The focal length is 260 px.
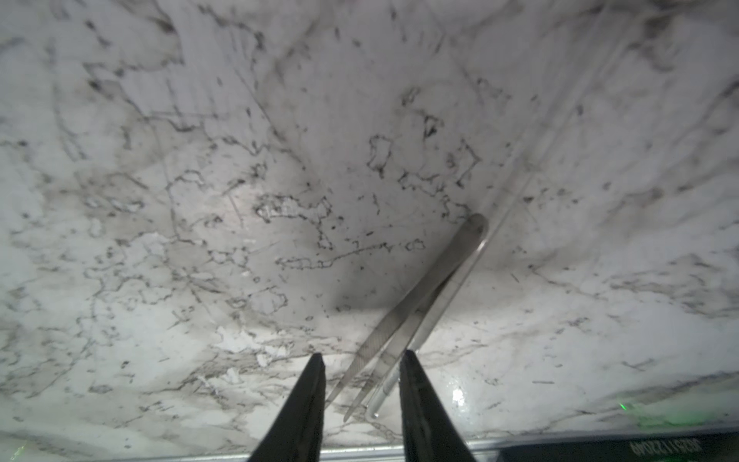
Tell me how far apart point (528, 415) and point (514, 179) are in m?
0.14

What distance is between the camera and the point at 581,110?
0.216 ft

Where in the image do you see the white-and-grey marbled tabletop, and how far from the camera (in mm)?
[200,240], 81 mm

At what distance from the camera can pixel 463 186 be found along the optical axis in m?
0.07

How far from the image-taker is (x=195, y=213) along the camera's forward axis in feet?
0.25

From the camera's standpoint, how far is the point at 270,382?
0.393ft

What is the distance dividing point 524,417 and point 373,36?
191 millimetres

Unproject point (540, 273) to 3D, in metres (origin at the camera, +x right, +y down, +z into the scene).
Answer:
(0.065, 0.017, 0.093)

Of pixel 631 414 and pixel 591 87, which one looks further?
pixel 631 414

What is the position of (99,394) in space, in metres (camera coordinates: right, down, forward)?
(-0.121, 0.075, 0.120)

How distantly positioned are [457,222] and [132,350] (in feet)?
0.44

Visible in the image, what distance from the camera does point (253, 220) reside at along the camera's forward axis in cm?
7.8

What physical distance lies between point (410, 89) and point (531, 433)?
200 mm

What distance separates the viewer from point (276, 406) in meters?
0.13

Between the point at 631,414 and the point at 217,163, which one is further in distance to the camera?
the point at 631,414

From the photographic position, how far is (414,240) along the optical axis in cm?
8.4

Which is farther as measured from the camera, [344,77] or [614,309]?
[614,309]

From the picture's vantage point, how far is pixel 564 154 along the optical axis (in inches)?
2.81
